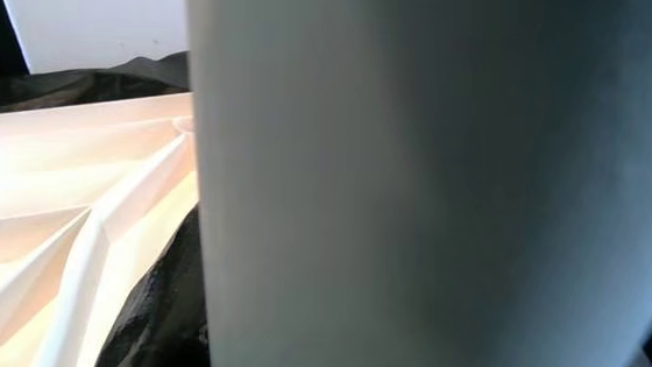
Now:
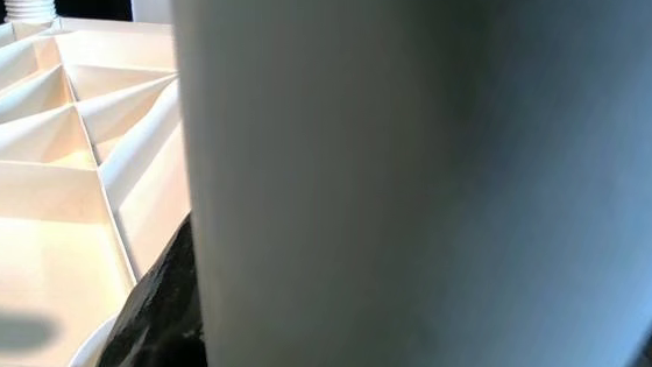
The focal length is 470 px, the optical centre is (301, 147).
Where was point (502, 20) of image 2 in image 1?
out of view
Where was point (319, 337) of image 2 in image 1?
out of view
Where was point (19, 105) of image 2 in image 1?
out of view
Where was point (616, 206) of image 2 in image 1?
out of view
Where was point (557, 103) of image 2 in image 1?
out of view
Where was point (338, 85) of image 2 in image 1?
out of view
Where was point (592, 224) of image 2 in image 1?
out of view
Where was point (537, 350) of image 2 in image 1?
out of view
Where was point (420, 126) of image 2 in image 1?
out of view
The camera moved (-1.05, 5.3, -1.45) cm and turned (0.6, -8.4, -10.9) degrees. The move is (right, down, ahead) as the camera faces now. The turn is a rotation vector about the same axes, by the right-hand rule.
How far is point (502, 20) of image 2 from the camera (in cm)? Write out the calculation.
In image 1: out of view, so can't triangulate
Estimated depth: about 4.6 cm
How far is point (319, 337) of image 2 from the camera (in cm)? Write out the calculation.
In image 1: out of view, so can't triangulate
Estimated depth: about 6.2 cm
